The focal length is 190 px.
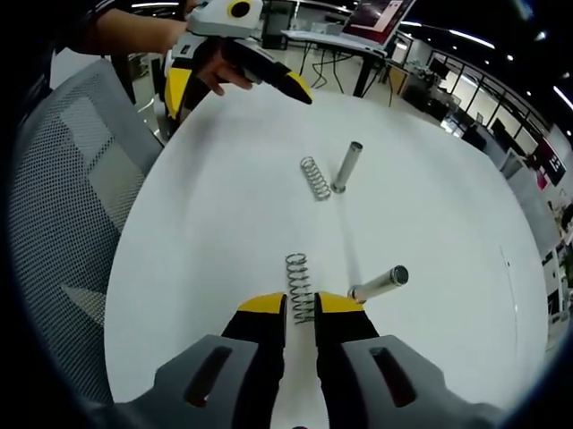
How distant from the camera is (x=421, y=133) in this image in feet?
1.223

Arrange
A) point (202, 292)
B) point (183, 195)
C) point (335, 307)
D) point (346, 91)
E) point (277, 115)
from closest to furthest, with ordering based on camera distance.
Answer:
point (335, 307) < point (202, 292) < point (183, 195) < point (277, 115) < point (346, 91)

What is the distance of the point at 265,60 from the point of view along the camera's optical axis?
0.551 feet

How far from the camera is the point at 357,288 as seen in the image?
129 millimetres

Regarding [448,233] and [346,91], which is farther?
[346,91]

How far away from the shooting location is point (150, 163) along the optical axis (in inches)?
7.57

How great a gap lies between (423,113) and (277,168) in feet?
16.298

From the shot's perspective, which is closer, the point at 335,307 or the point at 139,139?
the point at 335,307

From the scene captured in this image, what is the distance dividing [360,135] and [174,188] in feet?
0.921

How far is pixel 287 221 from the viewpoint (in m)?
0.166

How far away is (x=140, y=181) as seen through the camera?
0.576 feet

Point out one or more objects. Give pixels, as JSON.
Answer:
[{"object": "grey mesh chair", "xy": [81, 179]}]

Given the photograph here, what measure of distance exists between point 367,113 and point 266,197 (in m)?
0.333

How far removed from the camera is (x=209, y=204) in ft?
0.537

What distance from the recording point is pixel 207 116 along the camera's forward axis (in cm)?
26.3

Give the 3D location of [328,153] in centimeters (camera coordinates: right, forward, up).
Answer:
(4.4, 23.5, 7.7)

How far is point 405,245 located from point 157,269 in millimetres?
228

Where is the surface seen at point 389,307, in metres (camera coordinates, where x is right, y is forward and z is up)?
(0.078, 0.128, -0.079)
